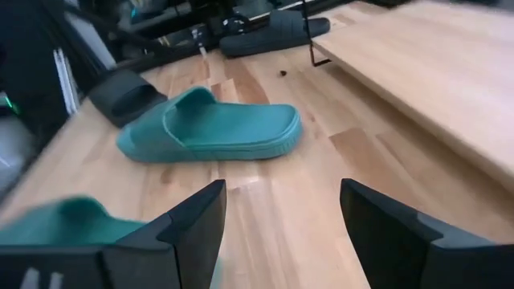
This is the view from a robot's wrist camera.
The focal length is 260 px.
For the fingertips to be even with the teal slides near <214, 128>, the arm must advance 22 cm.
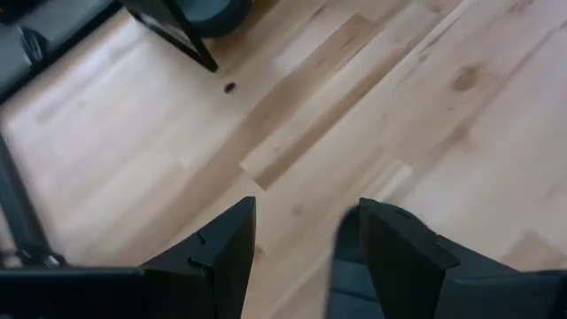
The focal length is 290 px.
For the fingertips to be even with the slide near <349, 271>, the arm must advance 10 cm.
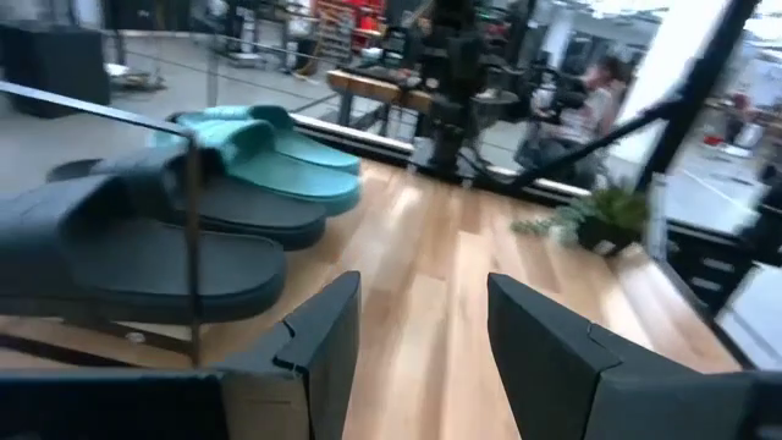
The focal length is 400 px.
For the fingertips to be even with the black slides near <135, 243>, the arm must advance 17 cm.
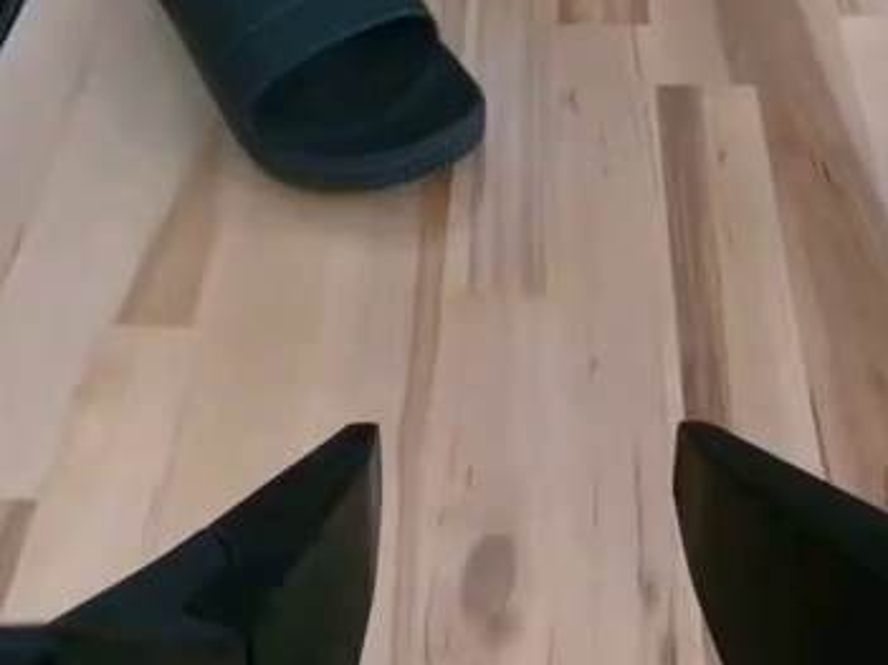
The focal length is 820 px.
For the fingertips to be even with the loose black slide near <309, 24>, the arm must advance 25 cm.
